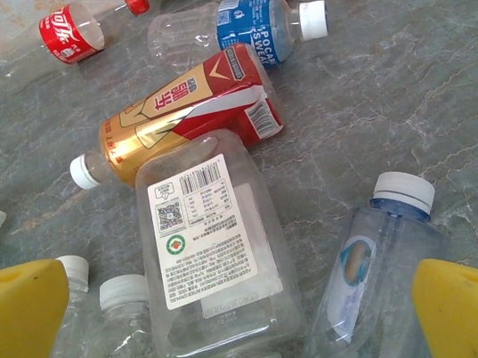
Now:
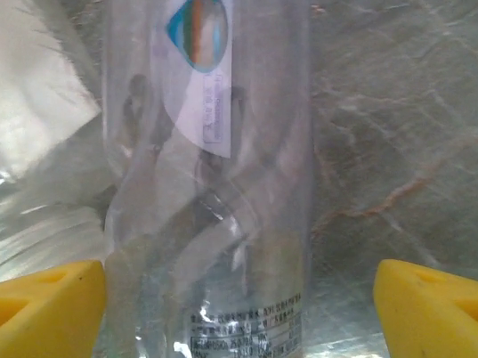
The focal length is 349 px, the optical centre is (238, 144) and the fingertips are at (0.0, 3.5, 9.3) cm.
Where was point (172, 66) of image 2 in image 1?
[336, 277]
